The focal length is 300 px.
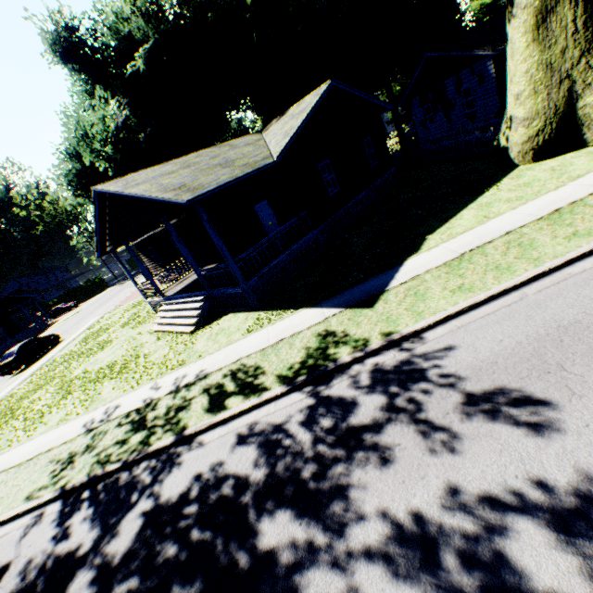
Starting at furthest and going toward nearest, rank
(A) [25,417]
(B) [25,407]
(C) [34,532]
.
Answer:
(B) [25,407], (A) [25,417], (C) [34,532]

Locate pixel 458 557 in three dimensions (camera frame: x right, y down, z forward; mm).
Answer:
(1605, 2589, 2943)

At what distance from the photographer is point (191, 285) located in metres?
16.1

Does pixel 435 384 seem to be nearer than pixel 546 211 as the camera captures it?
Yes

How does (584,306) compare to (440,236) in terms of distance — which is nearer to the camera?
(584,306)

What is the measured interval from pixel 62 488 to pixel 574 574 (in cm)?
899

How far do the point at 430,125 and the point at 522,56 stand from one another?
51.8ft

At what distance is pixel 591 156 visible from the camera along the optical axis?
9.92 m

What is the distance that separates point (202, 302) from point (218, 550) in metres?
9.79

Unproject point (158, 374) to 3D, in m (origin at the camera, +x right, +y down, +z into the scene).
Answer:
(-4.71, 2.68, 10.14)

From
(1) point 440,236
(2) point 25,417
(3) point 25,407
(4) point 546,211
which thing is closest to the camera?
(4) point 546,211

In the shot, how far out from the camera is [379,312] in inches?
284

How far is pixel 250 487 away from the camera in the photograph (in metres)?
4.70

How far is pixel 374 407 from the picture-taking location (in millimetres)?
4988

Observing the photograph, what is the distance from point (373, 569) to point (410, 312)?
4.66m

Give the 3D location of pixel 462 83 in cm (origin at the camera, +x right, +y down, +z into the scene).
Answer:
(1109, -1418, 1977)

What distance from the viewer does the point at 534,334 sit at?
484 cm

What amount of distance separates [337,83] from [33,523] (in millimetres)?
19398

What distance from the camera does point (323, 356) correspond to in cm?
668

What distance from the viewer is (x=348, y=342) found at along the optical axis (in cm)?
671

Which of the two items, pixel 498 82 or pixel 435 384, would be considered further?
pixel 498 82

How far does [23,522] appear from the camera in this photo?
21.4 feet

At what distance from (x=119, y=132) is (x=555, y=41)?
82.7 ft
